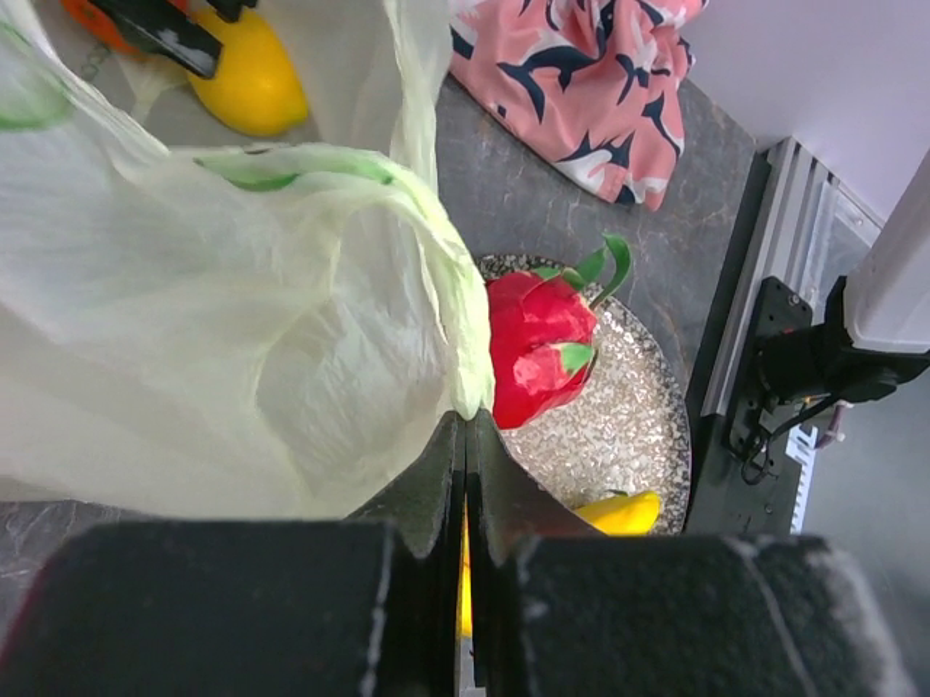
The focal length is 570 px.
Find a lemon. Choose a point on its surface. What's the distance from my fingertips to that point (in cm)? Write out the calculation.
Where the fingertips would meet: pixel (466, 421), depth ~ 14.9 cm
Lemon: pixel (253, 93), depth ~ 34.4 cm
Forward = object depth - fingertip depth = 34.4 - 14.9 = 19.5 cm
Right of the fingertips ~ -13.2 cm
Down from the fingertips ~ -17.5 cm
Straight-line distance = sqrt(forward**2 + right**2 + down**2) = sqrt(19.5**2 + (-13.2)**2 + (-17.5)**2) = 29.3 cm
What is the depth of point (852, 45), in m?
0.570
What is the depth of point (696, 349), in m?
0.525
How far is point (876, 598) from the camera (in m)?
0.547
